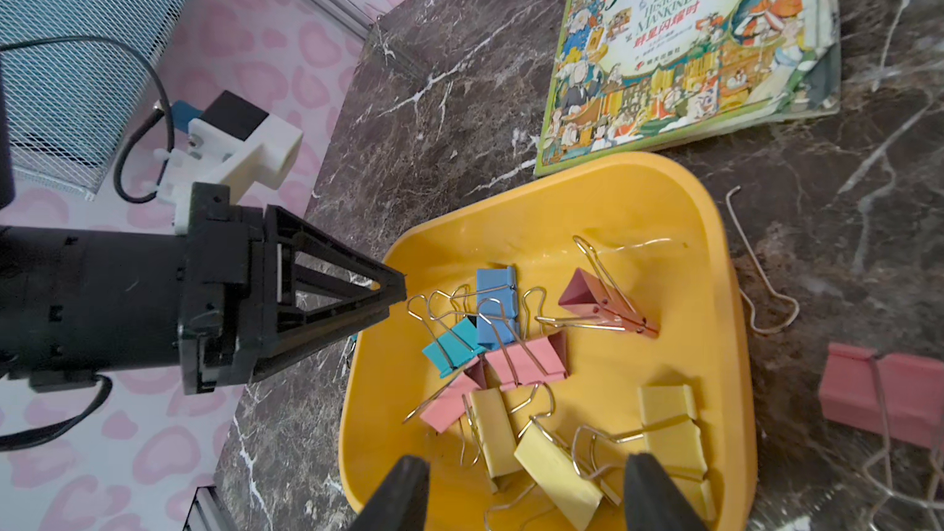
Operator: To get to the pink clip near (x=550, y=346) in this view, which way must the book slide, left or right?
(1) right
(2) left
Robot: 2
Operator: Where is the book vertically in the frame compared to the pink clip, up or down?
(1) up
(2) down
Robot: 1
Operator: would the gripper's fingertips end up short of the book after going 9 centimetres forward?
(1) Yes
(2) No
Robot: 1
